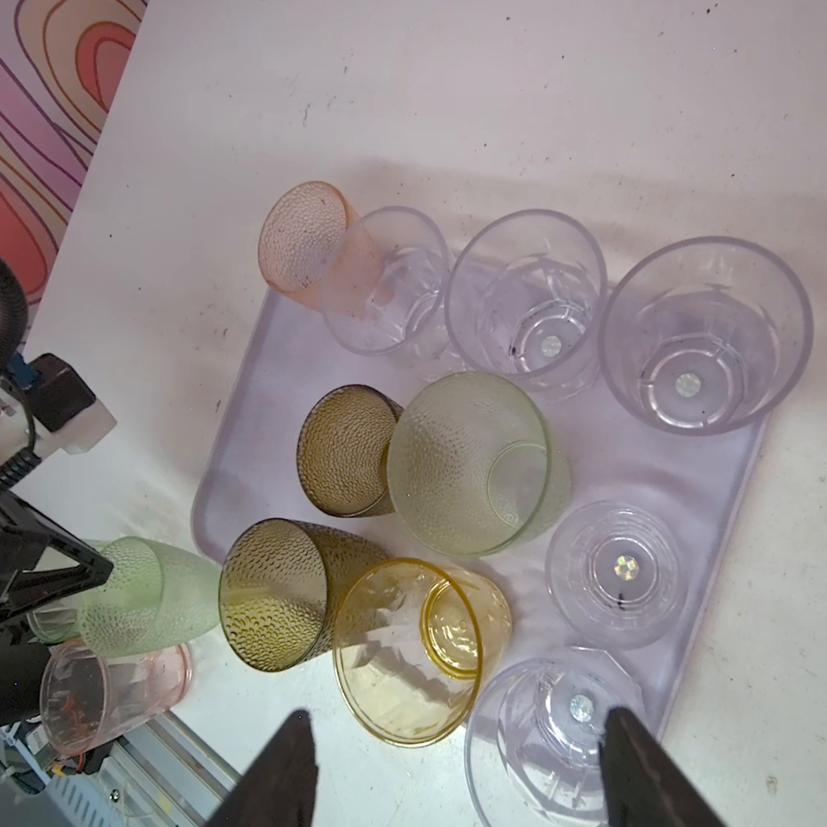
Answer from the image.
Prompt: Is the lilac translucent tray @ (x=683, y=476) located at the right of the gripper, in this picture? Yes or no?
Response: yes

Prompt: how much further forward from the gripper tips to the lilac translucent tray
I need it in cm.
Response: ~19.1cm

